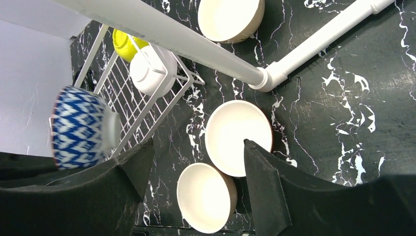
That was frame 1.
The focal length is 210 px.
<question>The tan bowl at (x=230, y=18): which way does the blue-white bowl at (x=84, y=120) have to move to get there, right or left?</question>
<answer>right</answer>
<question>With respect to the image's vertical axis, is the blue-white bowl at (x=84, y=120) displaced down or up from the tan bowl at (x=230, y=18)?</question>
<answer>down</answer>
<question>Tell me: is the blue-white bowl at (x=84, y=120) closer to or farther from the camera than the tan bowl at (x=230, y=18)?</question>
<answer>closer</answer>
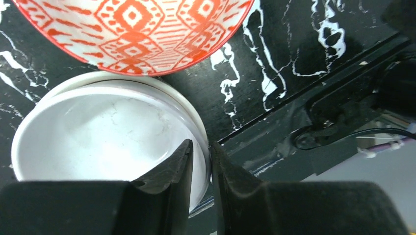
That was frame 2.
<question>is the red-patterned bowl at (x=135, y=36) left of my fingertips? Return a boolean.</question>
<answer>true</answer>
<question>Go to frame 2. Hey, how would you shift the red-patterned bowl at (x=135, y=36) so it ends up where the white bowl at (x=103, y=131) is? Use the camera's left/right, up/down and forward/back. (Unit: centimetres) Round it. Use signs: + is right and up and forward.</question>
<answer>-3, -6, +3</answer>
